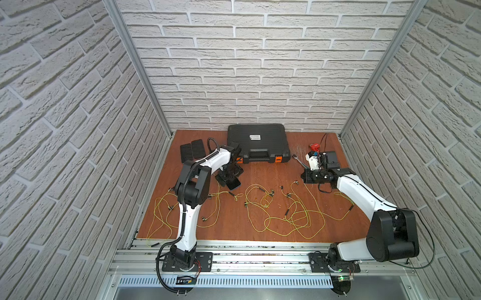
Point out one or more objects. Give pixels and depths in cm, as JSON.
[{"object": "black plastic tool case", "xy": [255, 140], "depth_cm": 109.9}, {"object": "black smartphone", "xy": [198, 151], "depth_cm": 115.1}, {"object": "purple-edged smartphone", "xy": [186, 151], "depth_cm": 113.2}]
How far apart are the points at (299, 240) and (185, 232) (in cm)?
49.9
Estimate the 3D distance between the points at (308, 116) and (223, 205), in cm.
76.3
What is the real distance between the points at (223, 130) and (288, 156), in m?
0.488
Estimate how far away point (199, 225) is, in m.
0.855
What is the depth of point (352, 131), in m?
1.180
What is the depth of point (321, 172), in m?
0.746
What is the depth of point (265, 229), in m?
0.844
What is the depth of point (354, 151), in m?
1.147
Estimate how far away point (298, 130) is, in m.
1.256
